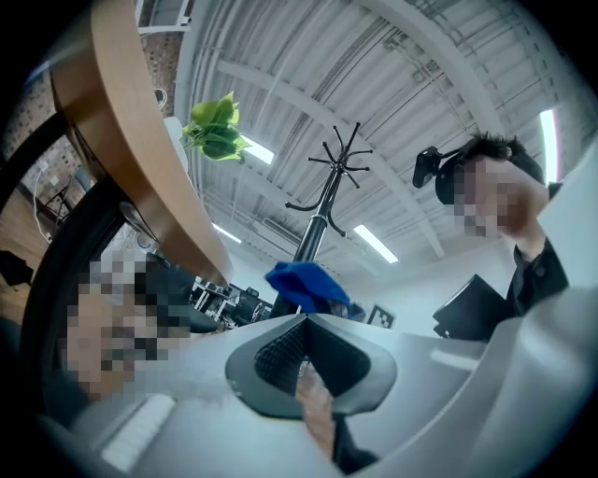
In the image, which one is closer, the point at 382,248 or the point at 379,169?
the point at 379,169

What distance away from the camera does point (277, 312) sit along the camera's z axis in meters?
0.25

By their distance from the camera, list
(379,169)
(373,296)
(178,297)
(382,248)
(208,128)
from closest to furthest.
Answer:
(208,128) < (178,297) < (379,169) < (382,248) < (373,296)

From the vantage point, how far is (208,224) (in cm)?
11.8

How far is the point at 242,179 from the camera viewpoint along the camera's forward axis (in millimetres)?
2593

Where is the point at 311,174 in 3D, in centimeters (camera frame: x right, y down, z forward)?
(11.4, -127.0, 238.2)

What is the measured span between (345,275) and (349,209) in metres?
3.01

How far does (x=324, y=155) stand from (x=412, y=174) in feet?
4.66

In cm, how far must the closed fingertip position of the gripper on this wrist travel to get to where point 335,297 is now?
14.5

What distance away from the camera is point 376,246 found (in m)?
2.41

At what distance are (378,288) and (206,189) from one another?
224.81 inches

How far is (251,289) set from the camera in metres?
3.28

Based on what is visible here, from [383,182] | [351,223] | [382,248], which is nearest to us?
[383,182]

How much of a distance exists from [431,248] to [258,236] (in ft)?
15.23

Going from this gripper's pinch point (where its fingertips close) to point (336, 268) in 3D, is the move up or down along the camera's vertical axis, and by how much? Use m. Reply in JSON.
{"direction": "down", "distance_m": 0.790}

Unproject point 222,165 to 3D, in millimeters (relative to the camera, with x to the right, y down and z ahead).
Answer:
(-1679, -1608, 2415)

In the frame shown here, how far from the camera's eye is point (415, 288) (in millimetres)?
2624

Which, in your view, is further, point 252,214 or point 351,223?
point 252,214

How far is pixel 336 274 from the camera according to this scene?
16.984 ft

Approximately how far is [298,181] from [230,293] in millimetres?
4511

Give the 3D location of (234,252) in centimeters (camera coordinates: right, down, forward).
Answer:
(-274.9, 32.1, 517.5)

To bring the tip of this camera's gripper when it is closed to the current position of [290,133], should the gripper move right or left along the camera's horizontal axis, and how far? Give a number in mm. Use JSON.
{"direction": "left", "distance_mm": 250}

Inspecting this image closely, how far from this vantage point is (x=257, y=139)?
2.10m

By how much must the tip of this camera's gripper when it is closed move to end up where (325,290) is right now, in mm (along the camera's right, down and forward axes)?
(28, 30, 134)

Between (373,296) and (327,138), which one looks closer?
(327,138)

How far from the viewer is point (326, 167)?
2.19 m

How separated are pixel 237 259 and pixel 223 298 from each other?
15.109ft
